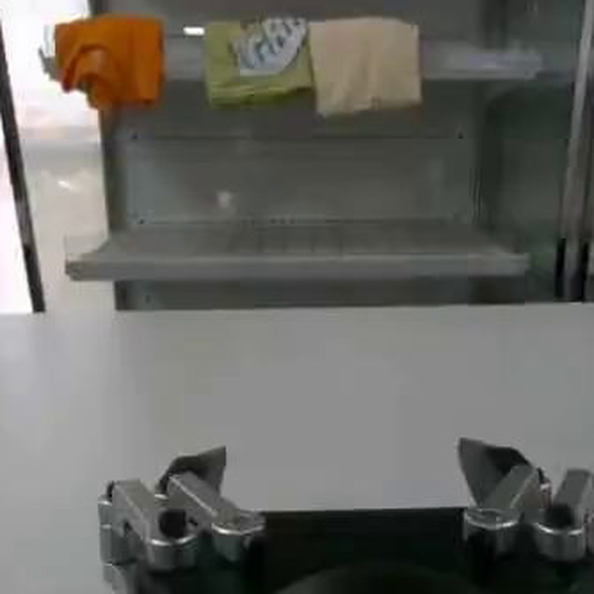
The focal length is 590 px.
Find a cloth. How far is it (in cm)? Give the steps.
Position in the image: (367, 47)
Edge pixels: (313, 69), (419, 60)
Size in the image = sqrt((419 - 313)^2 + (69 - 60)^2) = 106 px
Actual size ≈ 19.0 cm
Distance = focal length * actual size / size in the image = 590 * 19.0 / 106 = 105.8 cm
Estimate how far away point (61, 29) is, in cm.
101.9
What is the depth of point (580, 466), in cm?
32.7
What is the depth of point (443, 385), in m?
0.437
